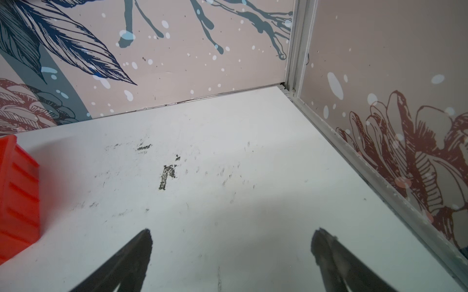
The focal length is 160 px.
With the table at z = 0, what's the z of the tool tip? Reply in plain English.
The tips are 10.7 cm up.

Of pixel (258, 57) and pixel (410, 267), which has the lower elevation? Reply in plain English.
Pixel (410, 267) is lower.

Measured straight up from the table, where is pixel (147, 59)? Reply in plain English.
Its height is 9.4 cm.

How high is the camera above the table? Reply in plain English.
It's 20.7 cm up.

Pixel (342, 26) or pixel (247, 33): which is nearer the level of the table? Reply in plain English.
Pixel (247, 33) is lower.

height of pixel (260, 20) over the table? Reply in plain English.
Its height is 13.8 cm.

